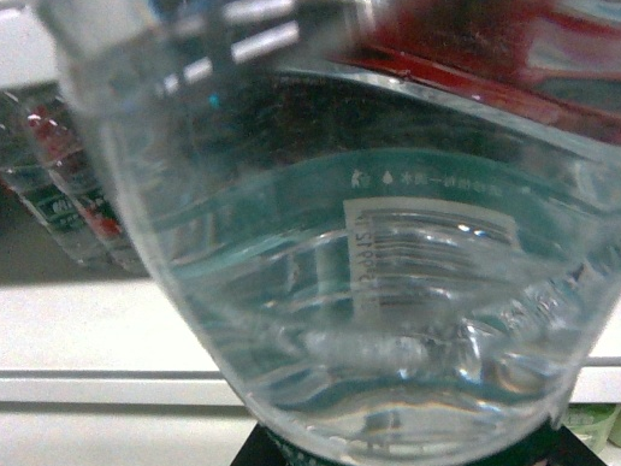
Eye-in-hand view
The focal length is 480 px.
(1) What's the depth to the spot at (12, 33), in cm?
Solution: 20.4 cm
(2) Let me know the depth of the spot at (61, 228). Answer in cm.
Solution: 49.6 cm
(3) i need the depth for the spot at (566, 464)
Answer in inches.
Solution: 2.5 in
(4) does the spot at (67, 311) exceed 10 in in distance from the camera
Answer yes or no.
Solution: yes
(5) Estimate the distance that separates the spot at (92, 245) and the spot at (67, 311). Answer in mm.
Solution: 71 mm
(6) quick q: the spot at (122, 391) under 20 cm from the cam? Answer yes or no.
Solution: no
